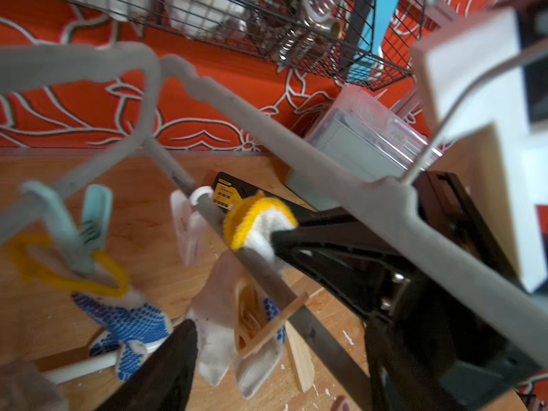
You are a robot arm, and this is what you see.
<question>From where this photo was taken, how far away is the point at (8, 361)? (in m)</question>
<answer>0.243 meters, roughly.</answer>
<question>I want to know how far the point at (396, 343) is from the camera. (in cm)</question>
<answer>The depth is 7.8 centimeters.</answer>
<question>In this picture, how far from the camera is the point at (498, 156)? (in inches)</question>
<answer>It's roughly 3.0 inches from the lens.</answer>
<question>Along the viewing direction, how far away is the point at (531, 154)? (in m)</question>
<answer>It's 0.074 meters away.</answer>
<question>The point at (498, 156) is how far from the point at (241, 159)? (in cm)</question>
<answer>Best guess: 49.4 centimeters.</answer>
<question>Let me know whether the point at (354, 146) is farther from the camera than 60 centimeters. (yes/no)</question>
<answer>no</answer>
